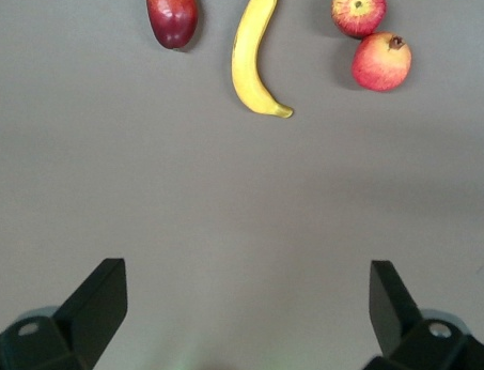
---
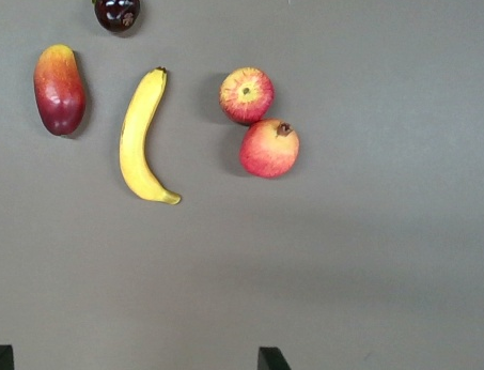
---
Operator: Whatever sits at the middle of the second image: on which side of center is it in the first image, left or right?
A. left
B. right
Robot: B
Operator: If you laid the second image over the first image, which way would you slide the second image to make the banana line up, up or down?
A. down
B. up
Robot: B
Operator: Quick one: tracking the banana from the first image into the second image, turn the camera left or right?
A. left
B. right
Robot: A
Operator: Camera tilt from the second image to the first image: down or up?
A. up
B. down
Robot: B
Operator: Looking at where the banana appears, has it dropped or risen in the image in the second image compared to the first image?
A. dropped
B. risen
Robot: A
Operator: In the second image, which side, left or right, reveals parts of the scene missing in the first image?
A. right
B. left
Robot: A
